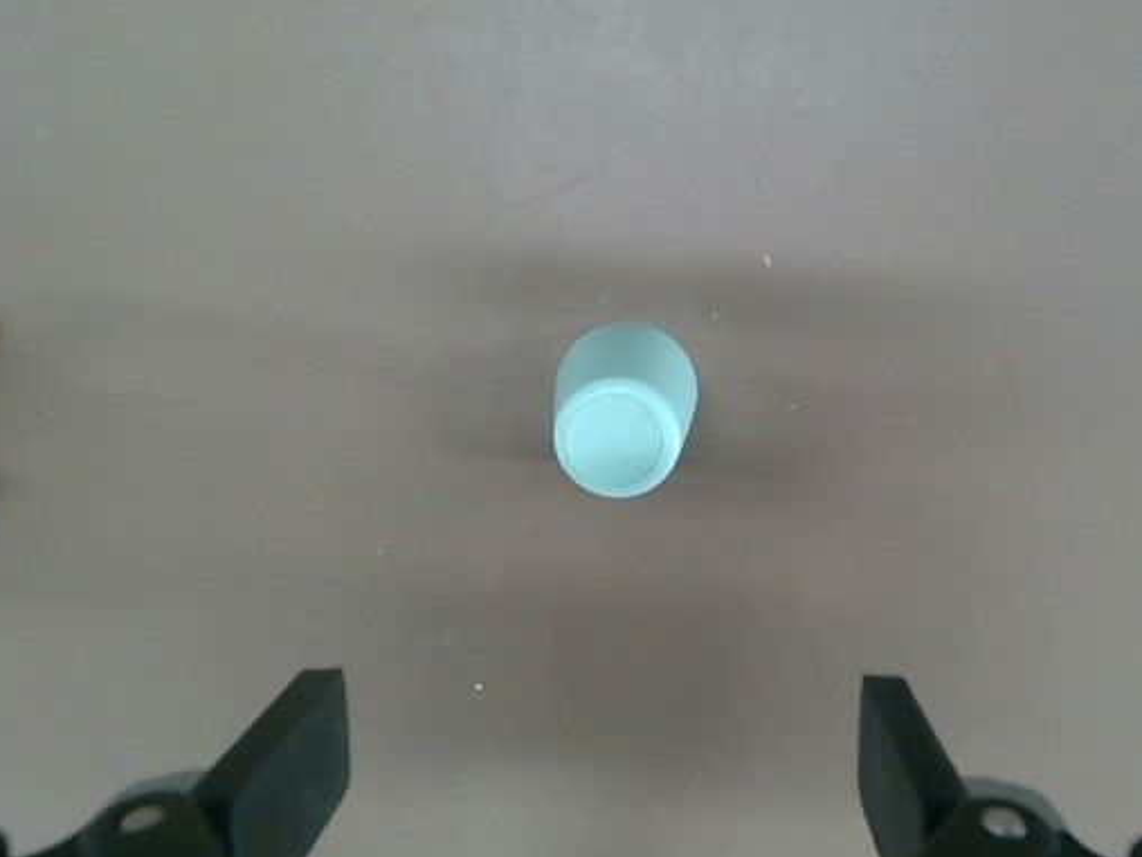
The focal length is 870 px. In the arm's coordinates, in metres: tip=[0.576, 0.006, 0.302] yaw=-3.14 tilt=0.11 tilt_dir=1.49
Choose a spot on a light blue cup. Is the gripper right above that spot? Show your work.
Light blue cup: at (628, 388)
Where the gripper would land: (645, 402)
Offset right in the image ≈ -0.007 m
Offset up in the image ≈ 0.006 m
Image right, in the arm's axes = (cos(yaw), sin(yaw)) = (cos(-3.14), sin(-3.14)) = (-1.000, -0.002)
Image up, in the arm's axes = (-sin(yaw), cos(yaw)) = (0.002, -1.000)
Move = offset right * image right + offset up * image up = -0.007 * (-1.000, -0.002) + 0.006 * (0.002, -1.000) = (0.007, -0.006) m
Target = tip + move = (0.576, 0.006) + (0.007, -0.006) = (0.583, 0.000) m
Length of the move = sqrt(0.007^2 + (-0.006)^2) = 0.009 m
Lined up (within 0.02 m)? 0.009 < 0.02, so yes
